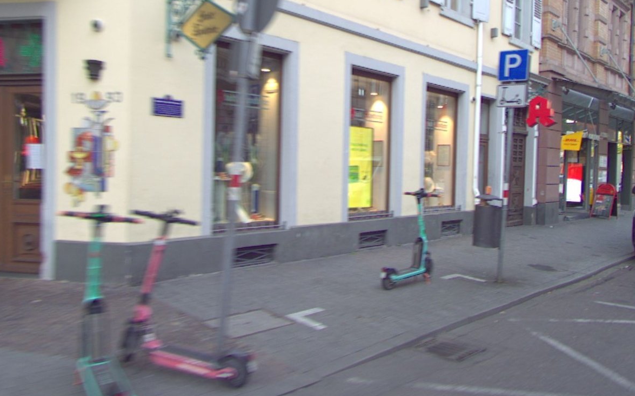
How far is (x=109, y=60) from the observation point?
19.9 ft

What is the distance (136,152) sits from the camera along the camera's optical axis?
6.20 m

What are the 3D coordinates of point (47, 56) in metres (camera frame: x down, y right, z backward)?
(-1.63, -3.22, -6.17)

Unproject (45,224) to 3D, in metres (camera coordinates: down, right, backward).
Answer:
(0.31, -3.28, -6.32)

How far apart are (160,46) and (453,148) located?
776 centimetres

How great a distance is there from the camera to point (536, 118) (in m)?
12.7

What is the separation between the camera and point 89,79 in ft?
20.1

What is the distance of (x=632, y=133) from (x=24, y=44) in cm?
2191

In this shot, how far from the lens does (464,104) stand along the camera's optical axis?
474 inches

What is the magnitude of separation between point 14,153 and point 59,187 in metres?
0.91

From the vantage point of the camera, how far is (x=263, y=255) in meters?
7.96

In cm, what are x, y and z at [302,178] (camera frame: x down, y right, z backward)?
(-30, -24, -826)

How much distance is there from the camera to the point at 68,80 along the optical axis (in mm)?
6174

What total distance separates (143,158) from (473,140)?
824 centimetres

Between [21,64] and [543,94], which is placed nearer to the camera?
[21,64]

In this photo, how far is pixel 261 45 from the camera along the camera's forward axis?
419 cm

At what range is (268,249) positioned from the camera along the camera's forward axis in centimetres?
803

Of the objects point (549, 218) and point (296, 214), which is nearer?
point (296, 214)

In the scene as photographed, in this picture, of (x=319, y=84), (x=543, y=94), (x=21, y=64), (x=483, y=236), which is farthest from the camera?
(x=543, y=94)

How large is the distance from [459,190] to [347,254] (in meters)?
4.47

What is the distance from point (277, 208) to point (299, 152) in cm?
89

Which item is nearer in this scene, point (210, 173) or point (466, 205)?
point (210, 173)

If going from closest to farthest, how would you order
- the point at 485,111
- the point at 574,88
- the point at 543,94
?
the point at 485,111
the point at 543,94
the point at 574,88
